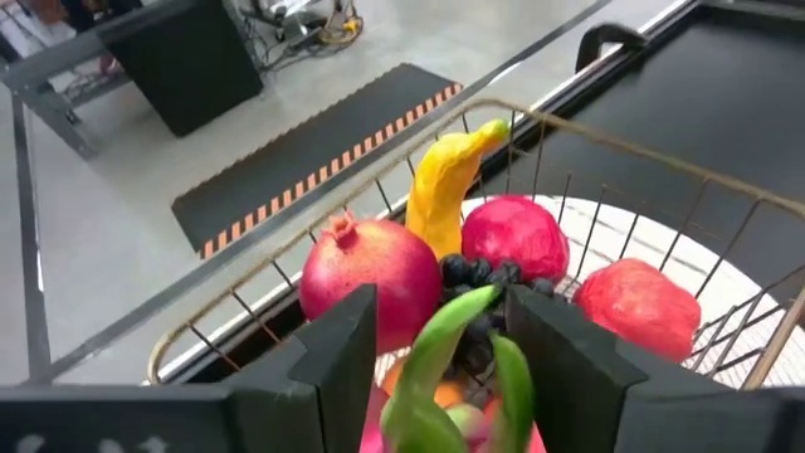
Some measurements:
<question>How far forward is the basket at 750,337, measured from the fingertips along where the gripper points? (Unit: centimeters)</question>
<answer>13.7</answer>
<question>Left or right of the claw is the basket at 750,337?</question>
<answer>right</answer>
